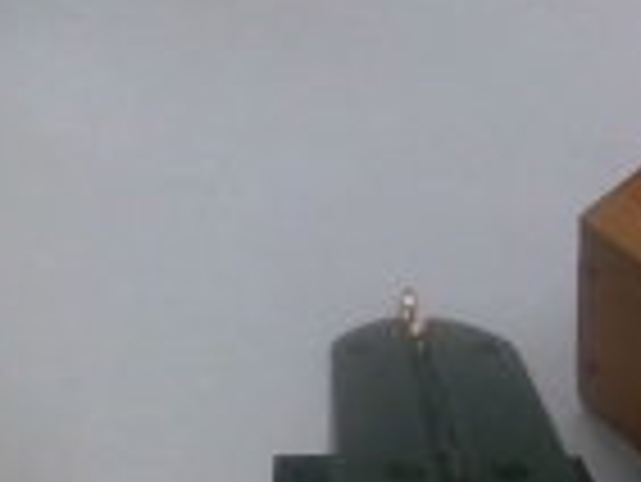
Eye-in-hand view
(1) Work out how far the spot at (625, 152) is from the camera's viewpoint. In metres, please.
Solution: 0.222m
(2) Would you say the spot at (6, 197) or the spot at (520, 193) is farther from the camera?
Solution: The spot at (6, 197)
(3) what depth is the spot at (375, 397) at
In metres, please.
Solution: 0.092m
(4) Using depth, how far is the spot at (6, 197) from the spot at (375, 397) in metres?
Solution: 0.189m
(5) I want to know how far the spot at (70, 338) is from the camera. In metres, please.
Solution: 0.219m
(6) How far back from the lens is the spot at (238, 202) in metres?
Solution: 0.238m
